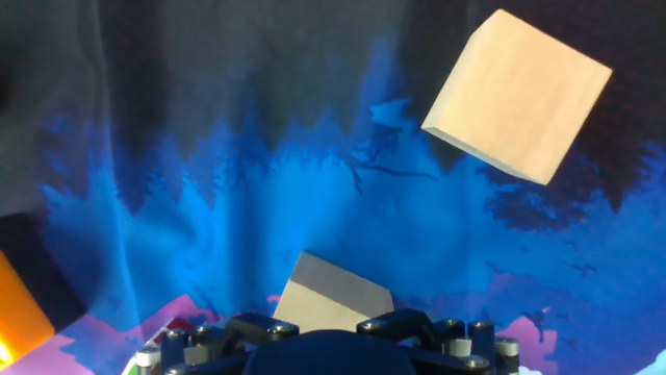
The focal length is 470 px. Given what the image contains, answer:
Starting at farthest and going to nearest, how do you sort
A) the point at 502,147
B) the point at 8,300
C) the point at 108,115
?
the point at 108,115 → the point at 8,300 → the point at 502,147

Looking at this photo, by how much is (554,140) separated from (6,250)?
1.055ft

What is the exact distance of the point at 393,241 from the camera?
0.939ft

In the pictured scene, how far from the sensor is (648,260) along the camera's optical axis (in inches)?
11.08

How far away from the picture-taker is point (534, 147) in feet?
0.728

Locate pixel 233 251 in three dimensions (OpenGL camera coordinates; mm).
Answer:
(-63, -42, -291)

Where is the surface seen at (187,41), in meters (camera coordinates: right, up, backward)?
(-0.088, 0.084, -0.279)

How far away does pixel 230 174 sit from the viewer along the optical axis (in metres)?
0.286

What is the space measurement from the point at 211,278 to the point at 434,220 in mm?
142

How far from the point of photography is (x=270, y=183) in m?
0.286

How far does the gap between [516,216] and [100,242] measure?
0.256 metres

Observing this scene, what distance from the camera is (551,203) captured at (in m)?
0.280

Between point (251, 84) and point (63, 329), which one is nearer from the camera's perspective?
point (251, 84)

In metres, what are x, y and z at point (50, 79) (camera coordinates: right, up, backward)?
(-0.173, 0.062, -0.286)

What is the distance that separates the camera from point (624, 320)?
28.6cm

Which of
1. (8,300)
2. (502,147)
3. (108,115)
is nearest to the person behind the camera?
(502,147)

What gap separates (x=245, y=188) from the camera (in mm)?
286

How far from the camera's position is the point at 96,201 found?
292 mm

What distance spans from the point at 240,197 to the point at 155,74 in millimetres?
89

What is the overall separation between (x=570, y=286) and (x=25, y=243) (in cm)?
33.8

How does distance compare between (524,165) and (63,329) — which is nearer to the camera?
(524,165)

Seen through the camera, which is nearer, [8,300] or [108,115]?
[8,300]

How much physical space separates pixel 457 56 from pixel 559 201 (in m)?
0.105
